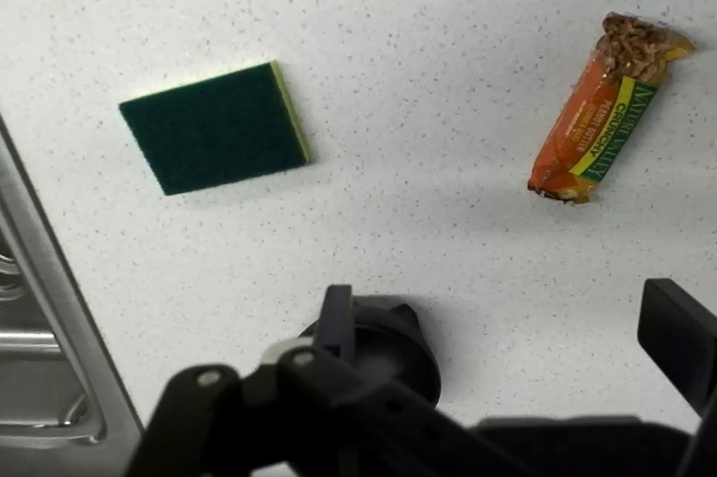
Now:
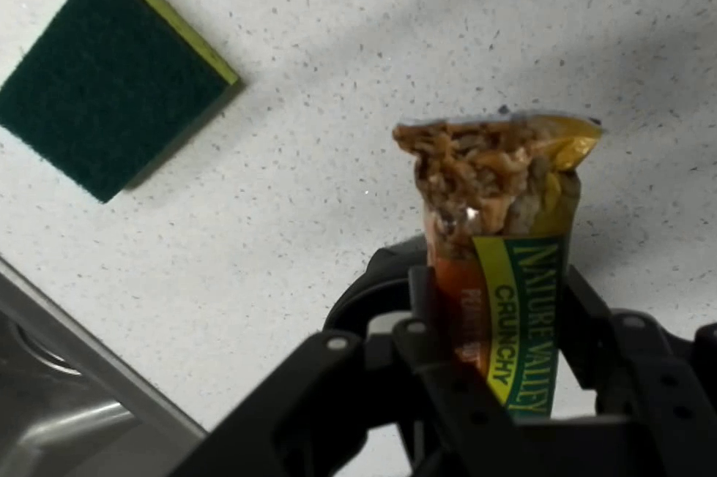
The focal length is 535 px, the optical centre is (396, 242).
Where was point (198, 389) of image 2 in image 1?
[139, 349]
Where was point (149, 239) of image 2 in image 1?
[176, 227]
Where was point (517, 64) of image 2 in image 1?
[483, 220]
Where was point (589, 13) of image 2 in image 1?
[532, 211]
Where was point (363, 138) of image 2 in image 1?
[371, 223]
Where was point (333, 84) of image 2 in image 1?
[369, 186]
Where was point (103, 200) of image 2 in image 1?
[166, 193]
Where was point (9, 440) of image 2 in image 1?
out of view
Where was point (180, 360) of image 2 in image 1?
[140, 321]
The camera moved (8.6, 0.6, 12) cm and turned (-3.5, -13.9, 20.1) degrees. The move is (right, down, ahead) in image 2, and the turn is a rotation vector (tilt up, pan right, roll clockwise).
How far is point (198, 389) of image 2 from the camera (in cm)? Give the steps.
Match in image 1: (139, 349)
Lens distortion: small
Corrected for the turn = (139, 349) rotated by (3.5, 13.9, -20.1) degrees = (326, 363)
Disparity in x = 326 - 198 = 128 px
Pixels from centre = 326 - 396 = -70 px
Depth = (focal length * move right - pixels from centre * move ahead) / disparity = (535 * 8.6 - (-70) * 12) / 128 = (4601 - (-840)) / 128 = 5441 / 128 = 42.5 cm
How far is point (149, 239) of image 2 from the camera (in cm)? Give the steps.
Match in image 1: (176, 227)
Lens distortion: small
Corrected for the turn = (176, 227) rotated by (3.5, 13.9, -20.1) degrees = (316, 247)
Disparity in x = 316 - 149 = 167 px
Pixels from centre = 316 - 396 = -80 px
Depth = (focal length * move right - pixels from centre * move ahead) / disparity = (535 * 8.6 - (-80) * 12) / 167 = (4601 - (-960)) / 167 = 5561 / 167 = 33.3 cm
